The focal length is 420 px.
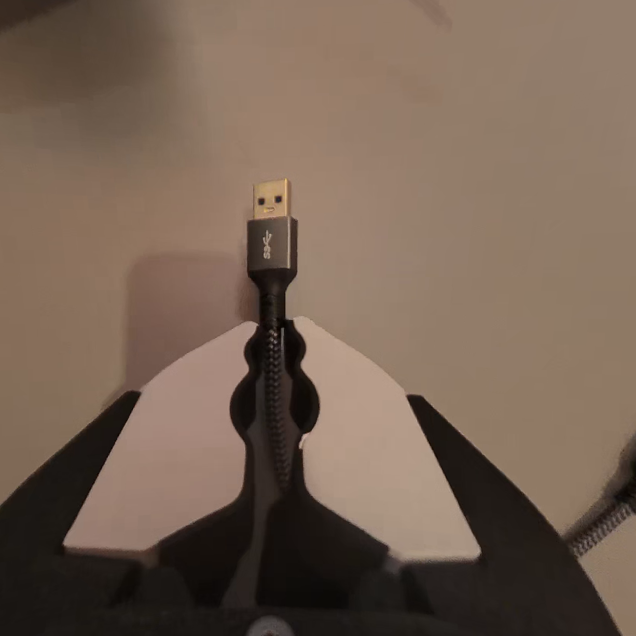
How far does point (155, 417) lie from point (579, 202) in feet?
0.669

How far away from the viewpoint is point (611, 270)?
0.200 metres

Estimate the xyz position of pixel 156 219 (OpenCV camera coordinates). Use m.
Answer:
(-0.066, -0.039, 0.168)

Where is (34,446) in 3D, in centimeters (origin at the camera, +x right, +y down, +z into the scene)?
(-10.6, 4.9, 14.2)

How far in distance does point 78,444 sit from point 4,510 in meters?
0.016

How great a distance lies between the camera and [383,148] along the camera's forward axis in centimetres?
19.3

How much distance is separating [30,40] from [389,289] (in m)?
0.181

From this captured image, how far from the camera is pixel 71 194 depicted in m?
0.164

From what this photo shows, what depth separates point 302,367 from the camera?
10.3 cm

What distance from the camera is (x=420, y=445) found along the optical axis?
0.271 feet

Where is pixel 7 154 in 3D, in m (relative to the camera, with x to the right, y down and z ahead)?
(-0.126, -0.064, 0.162)

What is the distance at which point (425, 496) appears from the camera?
0.235 ft

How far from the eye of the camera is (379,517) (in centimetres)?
6.7

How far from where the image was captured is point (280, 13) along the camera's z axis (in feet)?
0.646

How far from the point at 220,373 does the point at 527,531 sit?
2.68 inches

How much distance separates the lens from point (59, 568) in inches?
2.09
